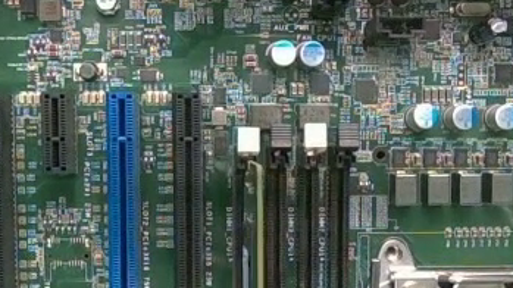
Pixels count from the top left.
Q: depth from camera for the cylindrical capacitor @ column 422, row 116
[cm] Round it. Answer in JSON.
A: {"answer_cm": 18}
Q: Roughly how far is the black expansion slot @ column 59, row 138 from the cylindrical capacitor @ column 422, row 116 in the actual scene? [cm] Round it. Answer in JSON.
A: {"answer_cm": 11}
